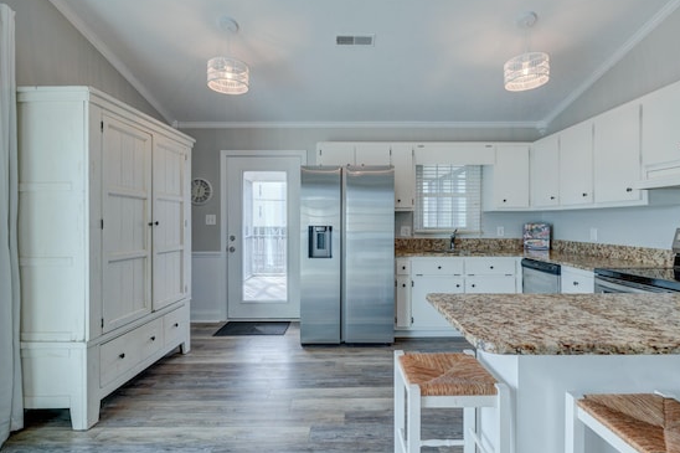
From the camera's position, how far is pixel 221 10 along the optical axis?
259 cm

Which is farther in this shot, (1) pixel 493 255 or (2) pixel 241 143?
(2) pixel 241 143

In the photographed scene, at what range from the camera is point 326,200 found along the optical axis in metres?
3.41

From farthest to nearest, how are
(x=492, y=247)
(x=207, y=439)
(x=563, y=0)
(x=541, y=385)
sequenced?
1. (x=492, y=247)
2. (x=563, y=0)
3. (x=207, y=439)
4. (x=541, y=385)

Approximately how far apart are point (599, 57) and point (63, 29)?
4446 mm

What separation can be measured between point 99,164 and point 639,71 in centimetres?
414

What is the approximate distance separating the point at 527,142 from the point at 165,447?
444 centimetres

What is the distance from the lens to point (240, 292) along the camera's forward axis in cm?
420

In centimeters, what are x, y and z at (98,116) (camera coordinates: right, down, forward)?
(-148, -68, 215)

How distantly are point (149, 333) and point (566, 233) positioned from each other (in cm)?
415

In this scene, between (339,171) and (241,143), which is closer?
(339,171)

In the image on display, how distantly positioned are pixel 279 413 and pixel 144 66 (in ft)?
10.6

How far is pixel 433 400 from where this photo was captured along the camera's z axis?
1.13 m

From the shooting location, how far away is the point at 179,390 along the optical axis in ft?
8.33

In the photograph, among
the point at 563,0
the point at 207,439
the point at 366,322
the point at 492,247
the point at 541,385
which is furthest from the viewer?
the point at 492,247

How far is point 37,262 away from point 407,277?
2.90m

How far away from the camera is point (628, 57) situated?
2825 mm

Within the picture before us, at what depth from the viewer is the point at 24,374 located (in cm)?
209

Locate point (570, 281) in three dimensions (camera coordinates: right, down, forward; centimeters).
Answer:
(192, 45, 273)

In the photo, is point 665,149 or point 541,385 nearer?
point 541,385

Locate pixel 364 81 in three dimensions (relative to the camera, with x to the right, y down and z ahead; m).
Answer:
(0.25, -1.44, 3.35)

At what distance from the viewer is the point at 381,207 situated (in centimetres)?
337

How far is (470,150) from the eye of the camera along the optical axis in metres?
3.77
